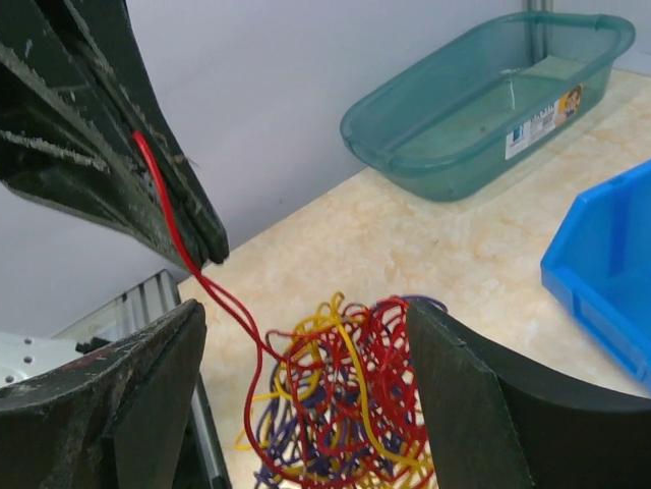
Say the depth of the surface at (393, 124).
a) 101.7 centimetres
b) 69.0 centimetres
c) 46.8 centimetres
b) 69.0 centimetres
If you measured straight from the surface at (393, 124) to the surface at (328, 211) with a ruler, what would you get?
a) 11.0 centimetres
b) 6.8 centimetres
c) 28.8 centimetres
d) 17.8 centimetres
d) 17.8 centimetres
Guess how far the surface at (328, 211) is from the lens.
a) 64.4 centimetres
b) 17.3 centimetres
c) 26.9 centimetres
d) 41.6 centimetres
a) 64.4 centimetres
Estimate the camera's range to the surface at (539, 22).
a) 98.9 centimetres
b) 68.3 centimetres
b) 68.3 centimetres
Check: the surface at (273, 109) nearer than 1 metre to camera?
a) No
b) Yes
b) Yes
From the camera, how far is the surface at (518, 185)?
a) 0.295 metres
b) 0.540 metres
b) 0.540 metres
